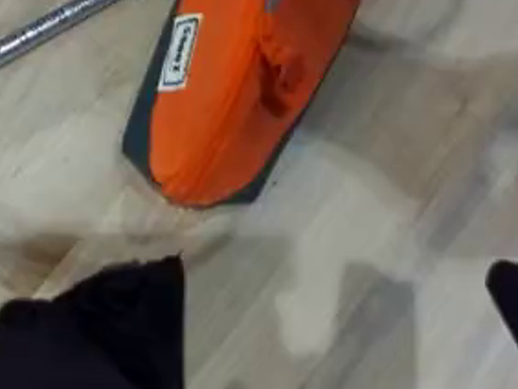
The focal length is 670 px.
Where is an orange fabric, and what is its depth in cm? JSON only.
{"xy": [261, 54], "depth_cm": 27.4}
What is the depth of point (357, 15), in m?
0.377
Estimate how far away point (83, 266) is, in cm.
34.4
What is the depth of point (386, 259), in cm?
36.1
